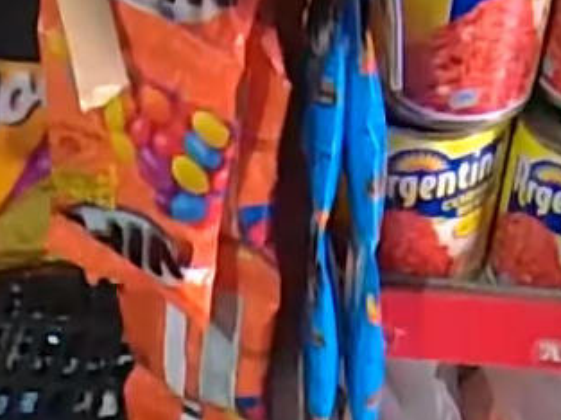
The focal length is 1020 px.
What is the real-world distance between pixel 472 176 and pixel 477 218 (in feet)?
0.079

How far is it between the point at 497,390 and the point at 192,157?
1.566ft

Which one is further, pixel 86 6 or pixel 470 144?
pixel 470 144

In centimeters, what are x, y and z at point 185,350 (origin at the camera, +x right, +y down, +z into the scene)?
(-3.2, 4.8, 35.2)

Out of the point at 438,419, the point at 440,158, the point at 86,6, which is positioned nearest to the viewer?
the point at 86,6

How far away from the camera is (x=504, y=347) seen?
1.292ft

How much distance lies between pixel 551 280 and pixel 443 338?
0.157ft

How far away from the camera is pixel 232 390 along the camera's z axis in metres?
0.352

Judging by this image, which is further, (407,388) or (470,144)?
(407,388)

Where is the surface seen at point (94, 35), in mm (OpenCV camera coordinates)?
(-46, -44, 258)

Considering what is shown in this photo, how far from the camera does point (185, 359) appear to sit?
353mm

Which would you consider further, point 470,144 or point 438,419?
point 438,419

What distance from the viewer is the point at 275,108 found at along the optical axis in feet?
0.902

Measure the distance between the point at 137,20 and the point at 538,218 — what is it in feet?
0.565

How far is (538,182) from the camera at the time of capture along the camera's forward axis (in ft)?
1.166

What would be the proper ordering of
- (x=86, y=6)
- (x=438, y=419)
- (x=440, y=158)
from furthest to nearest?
(x=438, y=419), (x=440, y=158), (x=86, y=6)

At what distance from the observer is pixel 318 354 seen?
12.79 inches

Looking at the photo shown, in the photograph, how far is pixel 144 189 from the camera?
0.290m

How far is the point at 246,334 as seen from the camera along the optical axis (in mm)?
334

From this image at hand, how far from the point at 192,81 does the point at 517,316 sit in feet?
0.592

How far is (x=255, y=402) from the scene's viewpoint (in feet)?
1.165

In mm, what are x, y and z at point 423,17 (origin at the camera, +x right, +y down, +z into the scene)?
(45, -61, 316)

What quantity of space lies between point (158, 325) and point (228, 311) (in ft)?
0.102
